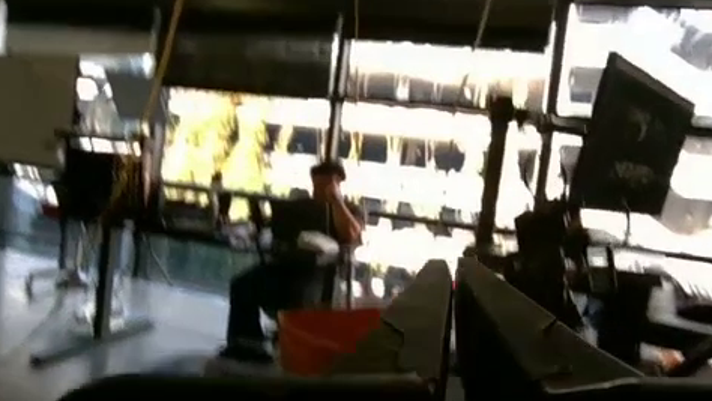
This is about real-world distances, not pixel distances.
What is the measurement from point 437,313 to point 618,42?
327.2cm

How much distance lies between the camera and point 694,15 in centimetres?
261.6

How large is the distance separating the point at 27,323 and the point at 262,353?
3.16 m

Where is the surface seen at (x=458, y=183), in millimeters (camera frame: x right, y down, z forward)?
(698, -111, 3233)

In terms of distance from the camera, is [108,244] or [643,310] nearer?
[643,310]

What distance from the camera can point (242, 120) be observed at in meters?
3.68

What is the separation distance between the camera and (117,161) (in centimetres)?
242.5

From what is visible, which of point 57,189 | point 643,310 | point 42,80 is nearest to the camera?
point 643,310

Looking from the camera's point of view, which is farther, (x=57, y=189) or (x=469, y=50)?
(x=469, y=50)

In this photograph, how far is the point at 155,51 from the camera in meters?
3.97

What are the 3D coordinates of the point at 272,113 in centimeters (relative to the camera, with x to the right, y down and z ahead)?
(-59.2, -63.1, 360.1)

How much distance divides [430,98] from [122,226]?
1.98 m

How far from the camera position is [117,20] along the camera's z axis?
4.10 m

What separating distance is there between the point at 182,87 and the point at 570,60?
2.79m

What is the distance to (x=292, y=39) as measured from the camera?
3.54 metres

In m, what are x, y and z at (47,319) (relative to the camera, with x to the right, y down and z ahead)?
(-1.917, 0.743, 3.249)

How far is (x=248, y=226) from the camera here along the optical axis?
2701 millimetres

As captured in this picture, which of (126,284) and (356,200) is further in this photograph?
(126,284)

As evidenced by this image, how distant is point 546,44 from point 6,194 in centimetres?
446.7

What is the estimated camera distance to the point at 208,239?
2361mm

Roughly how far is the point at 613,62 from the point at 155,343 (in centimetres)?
292.1

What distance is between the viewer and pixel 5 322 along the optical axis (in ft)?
10.30

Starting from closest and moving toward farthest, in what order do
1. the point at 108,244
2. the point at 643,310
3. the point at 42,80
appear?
the point at 643,310
the point at 108,244
the point at 42,80
